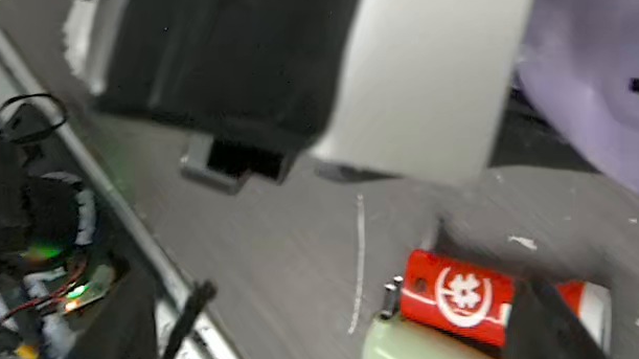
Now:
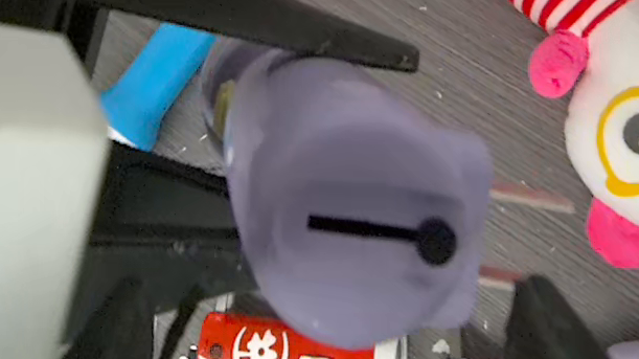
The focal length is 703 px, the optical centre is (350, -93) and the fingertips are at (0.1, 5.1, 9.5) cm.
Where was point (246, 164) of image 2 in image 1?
[562, 39]
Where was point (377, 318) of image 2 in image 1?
out of view
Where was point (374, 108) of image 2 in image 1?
out of view
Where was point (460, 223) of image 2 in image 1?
out of view
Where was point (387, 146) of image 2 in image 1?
out of view
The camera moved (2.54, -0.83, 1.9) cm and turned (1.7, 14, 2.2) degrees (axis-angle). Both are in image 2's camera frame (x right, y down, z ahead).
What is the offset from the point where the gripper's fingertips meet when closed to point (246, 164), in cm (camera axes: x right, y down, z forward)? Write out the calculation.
Match in image 1: (562, 39)
Lens distortion: small
Corrected for the turn = (562, 39) rotated by (-1.7, -14, -2.2) degrees = (390, 50)
Parallax in x = 390 - 246 = 144 px
Pixels from centre = 390 - 350 = 40 px
Depth = (focal length * move right - pixels from centre * move ahead) / parallax = (703 * 2.54 - 40 * 1.9) / 144 = (1785.62 - 76) / 144 = 1709.62 / 144 = 11.9 cm
Right of the camera: about -1.8 cm
Down from the camera: about 4.1 cm
Offset = (right, down, depth) - fingertips = (-1.8, 4.1, 11.9) - (0.1, 5.1, 9.5) = (-1.9, -1.0, 2.4) cm
Between the fingers? no
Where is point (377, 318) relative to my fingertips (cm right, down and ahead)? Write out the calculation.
Match in image 1: out of view, so can't triangulate
Depth: about 10.2 cm
Right of the camera: about 0.4 cm
Down from the camera: about 5.6 cm
Offset = (right, down, depth) - fingertips = (0.4, 5.6, 10.2) - (0.1, 5.1, 9.5) = (0.3, 0.5, 0.7) cm
Between the fingers? yes
